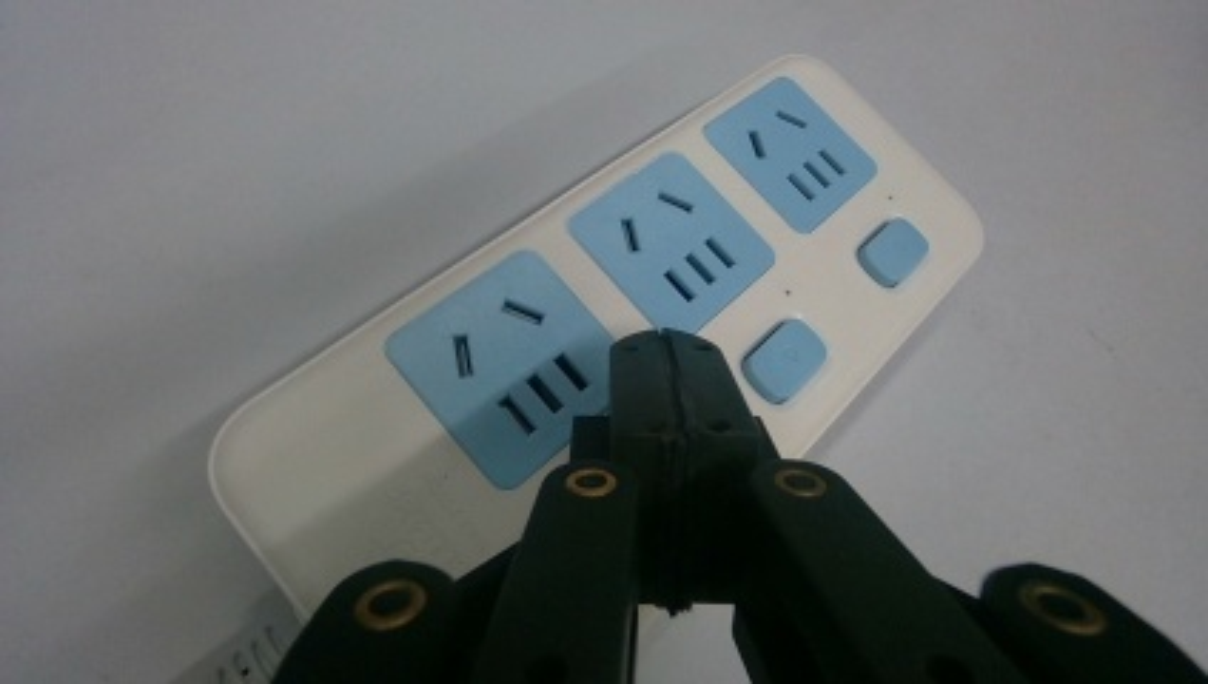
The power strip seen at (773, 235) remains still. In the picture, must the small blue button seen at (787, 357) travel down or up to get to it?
up
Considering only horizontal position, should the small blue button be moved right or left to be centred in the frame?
left
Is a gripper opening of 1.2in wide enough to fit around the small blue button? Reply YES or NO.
YES
